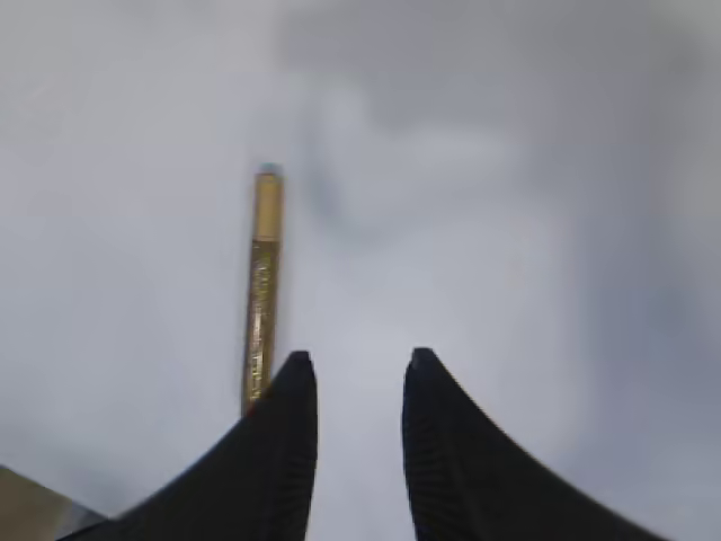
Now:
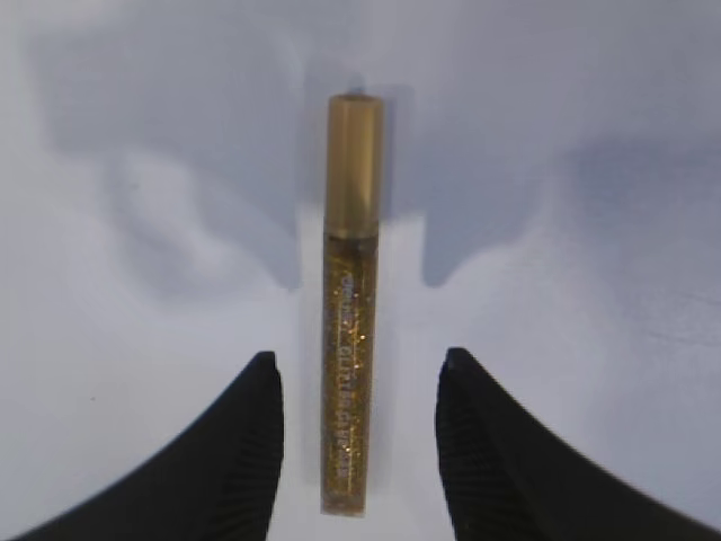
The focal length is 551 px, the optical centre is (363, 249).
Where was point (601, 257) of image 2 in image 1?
[374, 277]
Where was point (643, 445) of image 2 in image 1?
hidden
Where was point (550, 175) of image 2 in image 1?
[345, 230]
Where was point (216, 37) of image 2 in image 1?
[186, 151]
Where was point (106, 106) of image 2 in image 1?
[130, 178]
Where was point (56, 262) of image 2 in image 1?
[90, 257]
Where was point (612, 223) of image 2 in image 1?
[378, 258]
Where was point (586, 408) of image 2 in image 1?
[375, 373]
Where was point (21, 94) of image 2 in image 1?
[91, 170]
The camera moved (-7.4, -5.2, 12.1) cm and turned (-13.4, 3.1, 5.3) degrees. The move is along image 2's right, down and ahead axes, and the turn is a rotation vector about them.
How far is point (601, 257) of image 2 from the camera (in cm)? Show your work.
Same point in image 1: (374, 277)
Lens distortion: small
Corrected for the turn = (374, 277) rotated by (13.4, -3.1, -5.3) degrees = (341, 147)
Parallax in x = 341 - 601 = -260 px
Pixels from centre = 341 - 363 = -22 px
Depth = (focal length * move right - pixels from centre * move ahead) / parallax = (551 * (-7.4) - (-22) * 12.1) / (-260) = (-4077.4 - (-266.2)) / (-260) = -3811.2 / (-260) = 14.7 cm
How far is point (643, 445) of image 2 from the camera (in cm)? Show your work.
Same point in image 1: hidden, so can't triangulate
Estimated depth: about 17.3 cm
